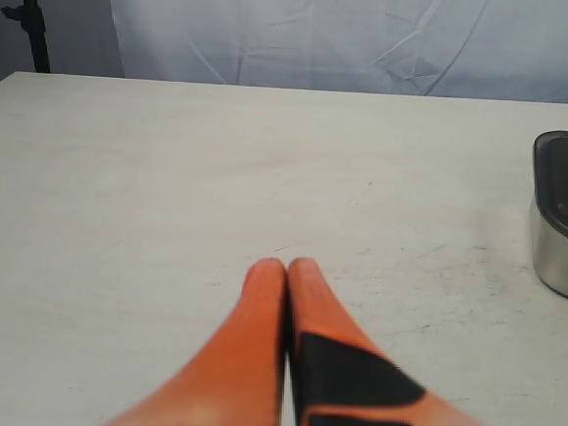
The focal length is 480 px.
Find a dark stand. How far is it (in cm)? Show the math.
Position in the image: (30, 13)
Opposite edges: (9, 18), (41, 11)
Apparent span = sqrt((41 - 9)**2 + (18 - 11)**2) = 33 px
Physical span ~ 4.9 cm
Depth = focal length * physical span / apparent span = 480 * 4.9 / 33 = 71.3 cm
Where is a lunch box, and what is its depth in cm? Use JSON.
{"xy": [562, 263], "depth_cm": 35.3}
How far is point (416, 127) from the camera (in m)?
0.61
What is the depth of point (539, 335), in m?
0.34
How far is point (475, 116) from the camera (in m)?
0.65
